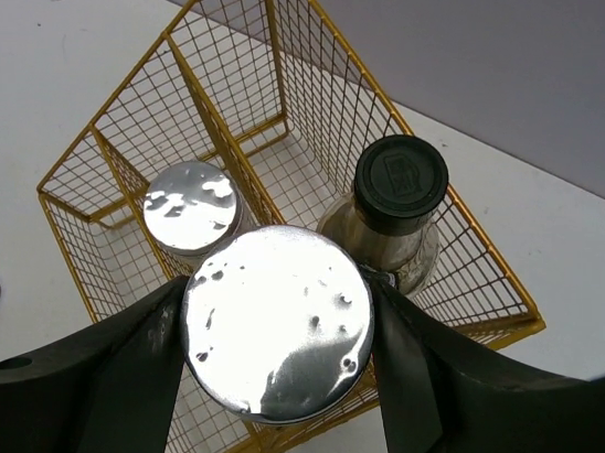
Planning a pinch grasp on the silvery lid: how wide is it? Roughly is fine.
56 millimetres.
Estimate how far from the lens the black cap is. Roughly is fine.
145 millimetres.
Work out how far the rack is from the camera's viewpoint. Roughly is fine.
445 millimetres.
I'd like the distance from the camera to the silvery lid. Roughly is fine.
125 millimetres.
